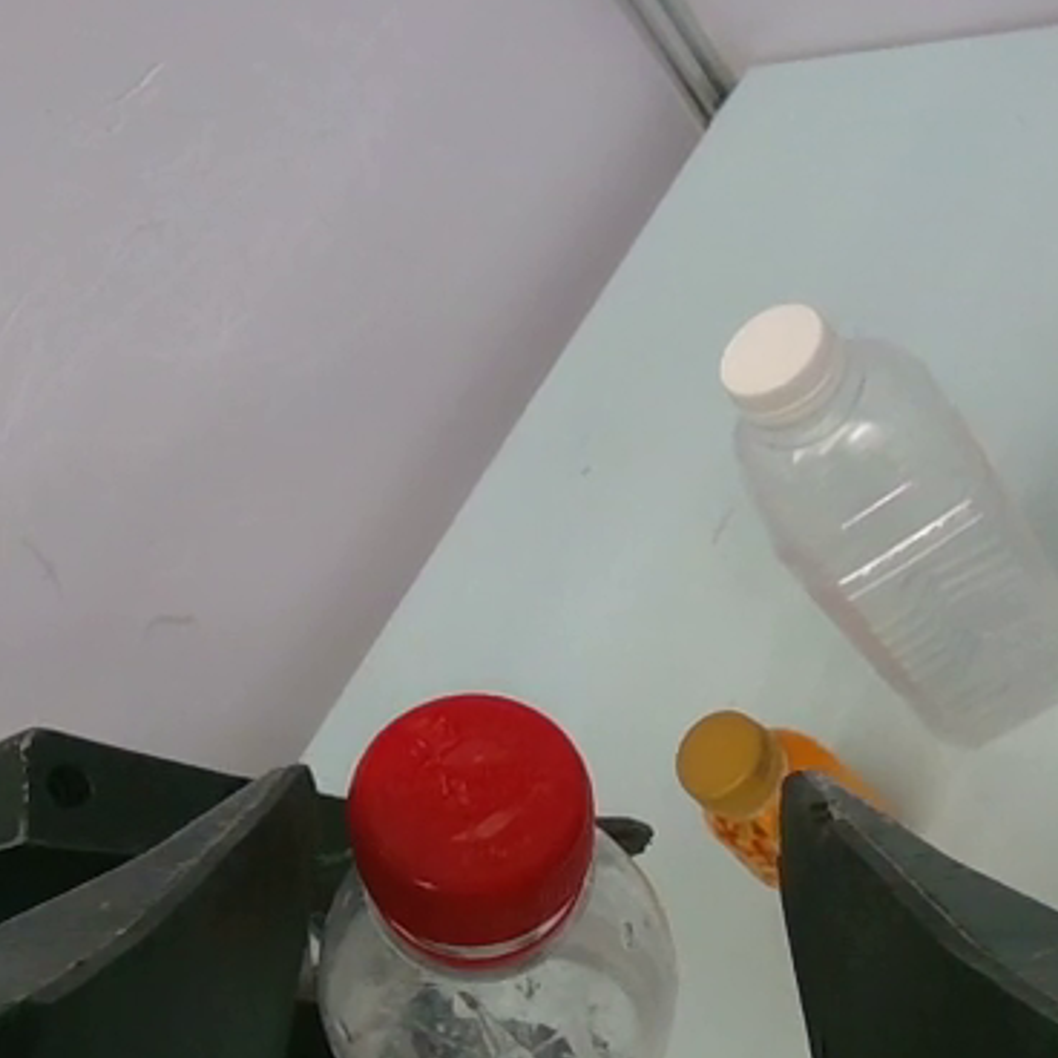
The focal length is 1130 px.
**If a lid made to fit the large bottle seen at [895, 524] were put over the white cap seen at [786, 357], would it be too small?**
no

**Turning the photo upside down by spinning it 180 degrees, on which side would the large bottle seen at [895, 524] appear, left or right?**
left

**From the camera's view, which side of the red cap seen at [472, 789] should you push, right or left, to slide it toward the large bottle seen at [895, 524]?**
left

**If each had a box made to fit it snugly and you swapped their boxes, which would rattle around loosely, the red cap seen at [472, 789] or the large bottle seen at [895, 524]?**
the red cap

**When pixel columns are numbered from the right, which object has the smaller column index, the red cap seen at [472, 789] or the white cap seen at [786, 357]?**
the white cap

